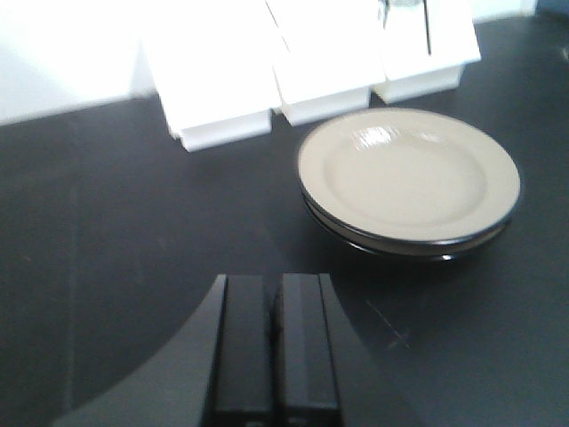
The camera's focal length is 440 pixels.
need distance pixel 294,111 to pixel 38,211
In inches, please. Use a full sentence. Taking depth into account, pixel 294,111 and pixel 38,211 are 14.6 inches apart.
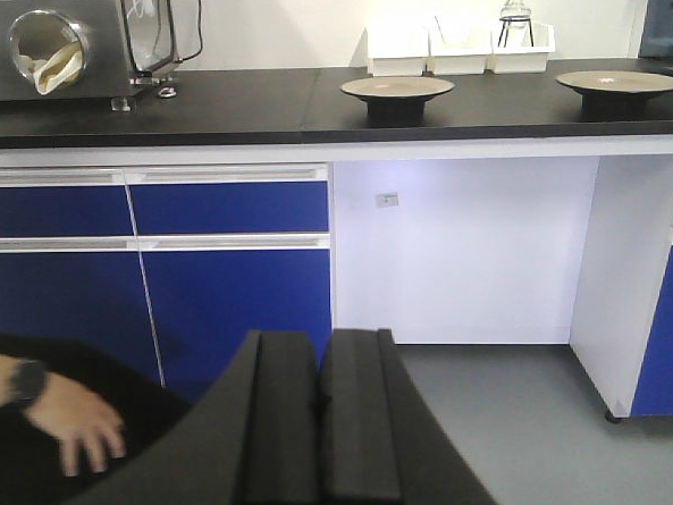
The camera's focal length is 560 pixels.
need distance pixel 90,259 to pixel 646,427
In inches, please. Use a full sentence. Taking depth into account, pixel 90,259 and pixel 646,427 are 52.0 inches apart.
